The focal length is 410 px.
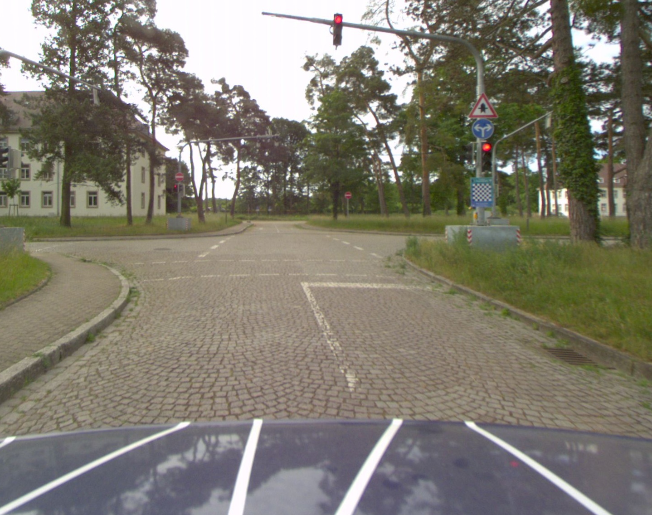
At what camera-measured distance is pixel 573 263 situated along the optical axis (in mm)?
10569

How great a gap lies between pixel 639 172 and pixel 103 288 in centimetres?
1435

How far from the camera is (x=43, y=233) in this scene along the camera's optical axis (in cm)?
2189

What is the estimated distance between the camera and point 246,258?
569 inches

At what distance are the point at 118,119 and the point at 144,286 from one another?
24.5 meters

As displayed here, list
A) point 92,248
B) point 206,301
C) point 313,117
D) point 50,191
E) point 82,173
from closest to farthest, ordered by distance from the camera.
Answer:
point 206,301 → point 92,248 → point 82,173 → point 313,117 → point 50,191

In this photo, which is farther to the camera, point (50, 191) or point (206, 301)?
point (50, 191)

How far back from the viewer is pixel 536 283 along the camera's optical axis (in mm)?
8242

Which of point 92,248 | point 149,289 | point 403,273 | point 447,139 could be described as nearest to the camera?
point 149,289

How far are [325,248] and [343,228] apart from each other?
1977cm

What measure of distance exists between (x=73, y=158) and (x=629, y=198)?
26233 millimetres

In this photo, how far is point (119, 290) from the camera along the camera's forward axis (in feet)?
27.3

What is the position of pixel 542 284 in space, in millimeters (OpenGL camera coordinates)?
(3900, -434, -8597)

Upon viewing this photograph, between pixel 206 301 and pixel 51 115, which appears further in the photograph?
pixel 51 115

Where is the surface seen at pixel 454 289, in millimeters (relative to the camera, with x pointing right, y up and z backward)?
(2551, -613, -9273)

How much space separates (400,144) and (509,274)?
2729cm

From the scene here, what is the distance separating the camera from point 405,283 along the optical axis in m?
10.6

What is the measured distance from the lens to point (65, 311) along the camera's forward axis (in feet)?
20.6

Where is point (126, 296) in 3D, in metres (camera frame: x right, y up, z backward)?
(-4.04, -0.78, -7.83)

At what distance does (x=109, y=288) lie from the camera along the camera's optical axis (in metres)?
8.50

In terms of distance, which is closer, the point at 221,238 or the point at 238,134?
the point at 221,238

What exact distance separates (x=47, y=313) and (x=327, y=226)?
35.7 meters

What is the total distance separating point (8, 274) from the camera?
292 inches
